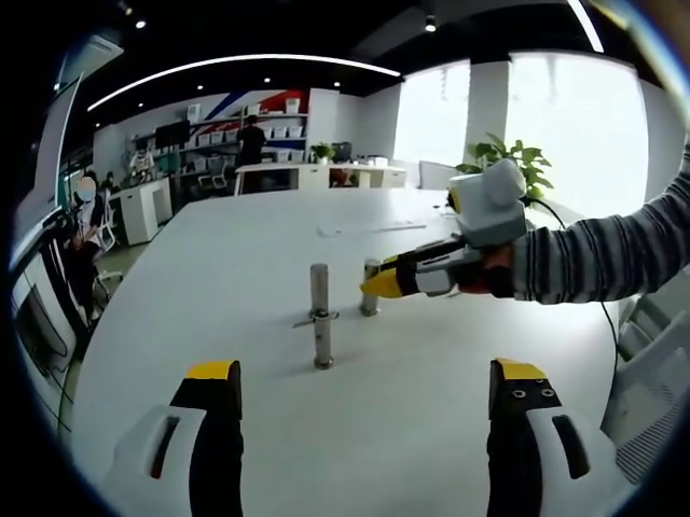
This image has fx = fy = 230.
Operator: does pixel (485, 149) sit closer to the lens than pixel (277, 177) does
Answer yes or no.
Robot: Yes
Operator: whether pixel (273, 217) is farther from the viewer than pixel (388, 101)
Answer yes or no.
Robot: No
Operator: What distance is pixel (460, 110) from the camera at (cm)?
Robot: 259 centimetres
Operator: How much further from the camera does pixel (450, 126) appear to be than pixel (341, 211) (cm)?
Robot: 219 centimetres
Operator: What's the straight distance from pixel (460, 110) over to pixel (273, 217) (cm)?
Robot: 340 centimetres
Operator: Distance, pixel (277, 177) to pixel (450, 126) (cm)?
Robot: 344 centimetres
